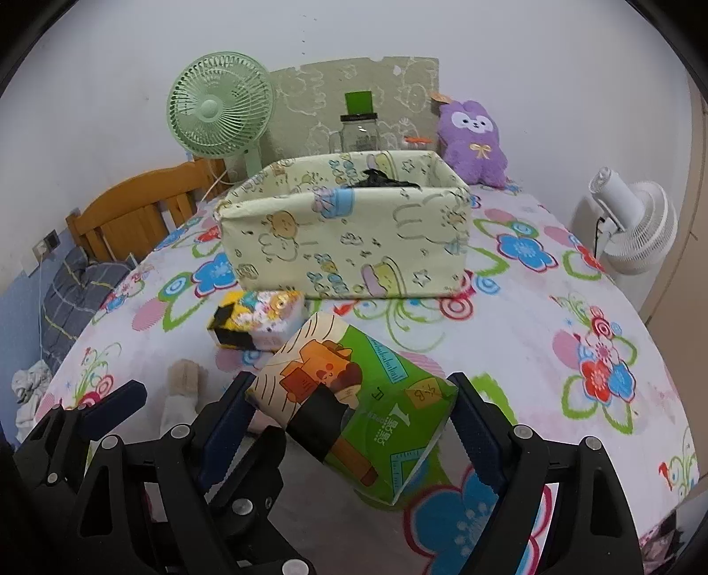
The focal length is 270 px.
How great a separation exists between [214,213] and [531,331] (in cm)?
26.6

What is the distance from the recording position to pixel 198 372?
190mm

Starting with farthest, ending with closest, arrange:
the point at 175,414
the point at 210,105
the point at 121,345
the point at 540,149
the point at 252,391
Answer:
the point at 540,149, the point at 210,105, the point at 121,345, the point at 175,414, the point at 252,391

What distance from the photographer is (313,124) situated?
54.1 cm

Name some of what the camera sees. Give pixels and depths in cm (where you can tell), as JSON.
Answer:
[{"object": "purple plush", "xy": [474, 142], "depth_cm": 42.2}, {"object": "flowered tablecloth", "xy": [531, 319], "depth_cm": 19.5}, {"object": "white fan", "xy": [637, 230]}, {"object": "glass jar", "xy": [359, 128]}, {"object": "fabric bin", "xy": [350, 239], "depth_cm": 19.3}, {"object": "green tissue pack", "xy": [354, 407], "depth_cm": 9.5}]

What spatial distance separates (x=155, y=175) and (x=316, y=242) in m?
0.766

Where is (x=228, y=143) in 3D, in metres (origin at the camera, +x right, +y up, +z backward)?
(-0.224, 0.288, -0.395)

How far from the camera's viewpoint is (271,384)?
9.9cm

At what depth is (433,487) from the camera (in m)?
0.117

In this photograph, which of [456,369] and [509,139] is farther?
[509,139]

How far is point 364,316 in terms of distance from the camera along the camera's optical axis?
21.9cm

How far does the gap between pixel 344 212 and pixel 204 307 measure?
0.582ft

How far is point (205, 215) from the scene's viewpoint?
0.485m

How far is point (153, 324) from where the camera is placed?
0.241 m

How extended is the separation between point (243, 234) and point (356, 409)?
159mm

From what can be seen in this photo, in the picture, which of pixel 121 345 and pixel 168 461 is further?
pixel 121 345

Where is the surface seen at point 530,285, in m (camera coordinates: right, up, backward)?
(0.177, 0.017, -0.227)

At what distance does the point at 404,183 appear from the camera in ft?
0.819
